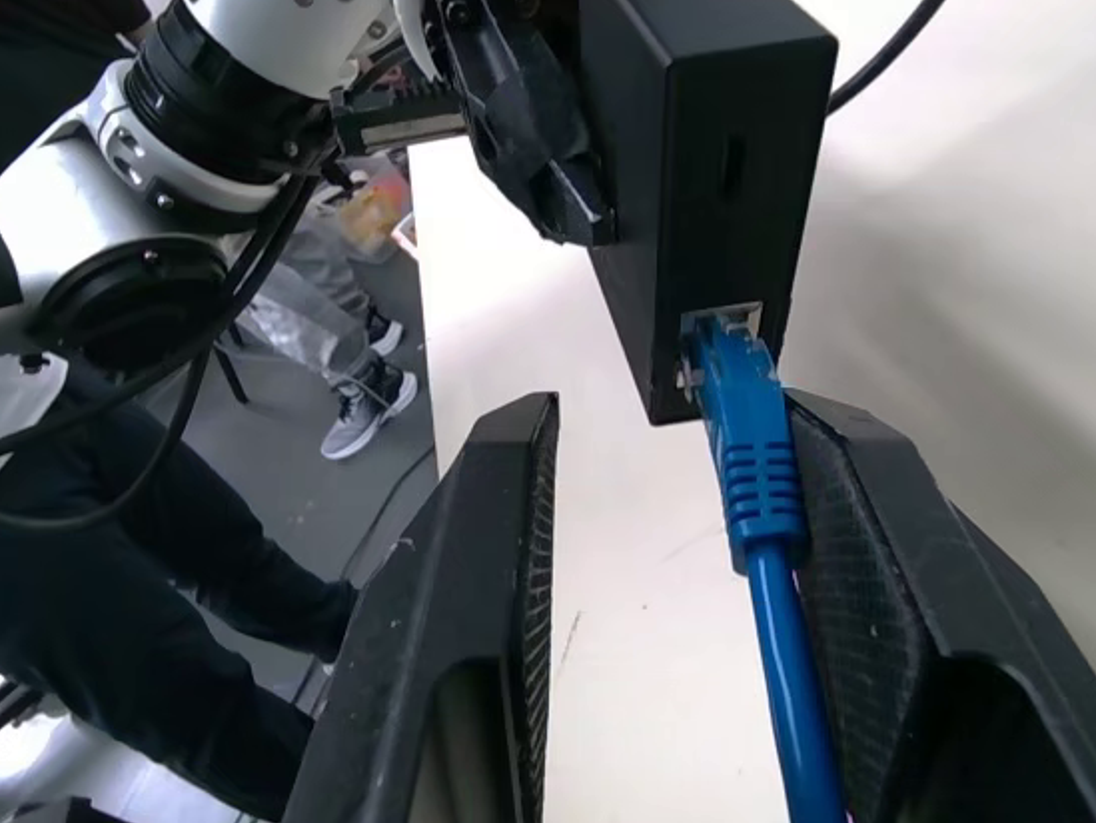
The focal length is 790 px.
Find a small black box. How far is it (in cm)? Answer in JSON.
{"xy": [705, 70], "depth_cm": 8.8}
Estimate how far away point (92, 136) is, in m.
0.248
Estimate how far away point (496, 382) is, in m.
0.331
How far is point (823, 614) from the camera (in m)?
0.075
